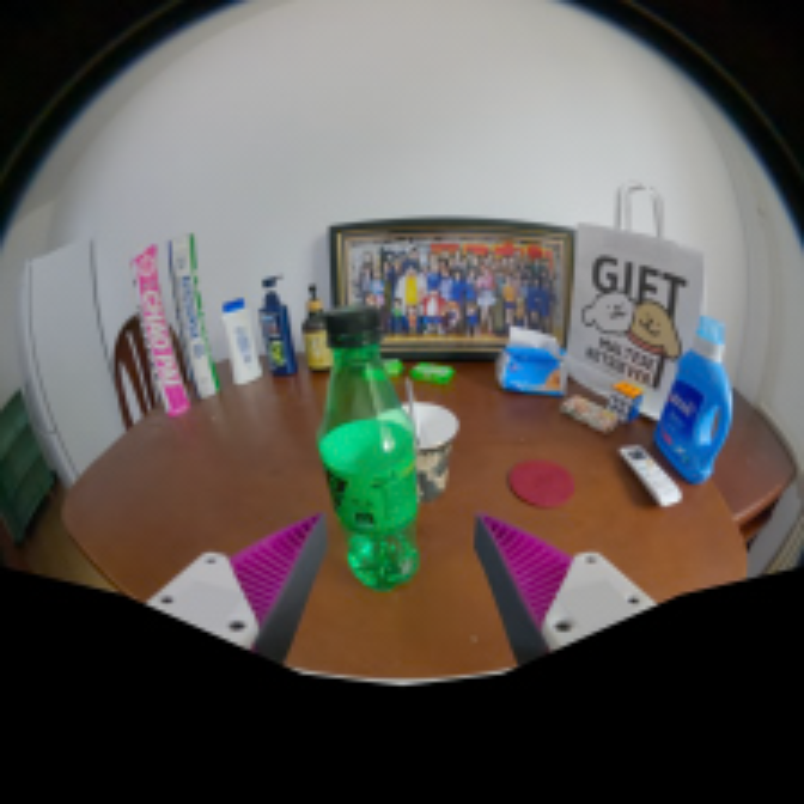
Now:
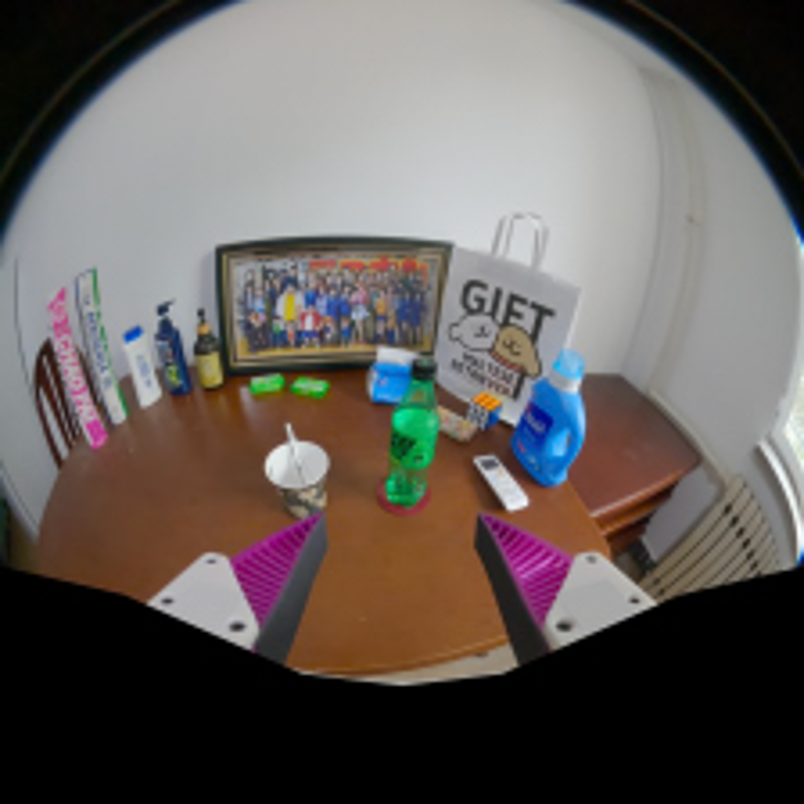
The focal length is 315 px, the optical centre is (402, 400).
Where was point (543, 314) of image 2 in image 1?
[676, 284]
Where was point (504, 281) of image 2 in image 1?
[632, 254]
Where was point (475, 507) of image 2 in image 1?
[625, 502]
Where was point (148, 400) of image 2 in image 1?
[246, 378]
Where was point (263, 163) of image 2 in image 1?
[372, 149]
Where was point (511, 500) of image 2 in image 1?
[664, 493]
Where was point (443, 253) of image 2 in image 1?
[566, 239]
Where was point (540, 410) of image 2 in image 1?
[687, 387]
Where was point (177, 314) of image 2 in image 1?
[286, 291]
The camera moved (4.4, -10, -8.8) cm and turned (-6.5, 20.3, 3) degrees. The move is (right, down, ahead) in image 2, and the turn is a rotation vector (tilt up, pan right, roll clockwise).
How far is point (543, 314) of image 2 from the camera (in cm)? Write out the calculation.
Match in image 1: (676, 284)
Lens distortion: too large to triangulate
Depth ≈ 55.2 cm
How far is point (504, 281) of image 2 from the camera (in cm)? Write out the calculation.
Match in image 1: (632, 254)
Lens distortion: too large to triangulate
Depth ≈ 58.9 cm
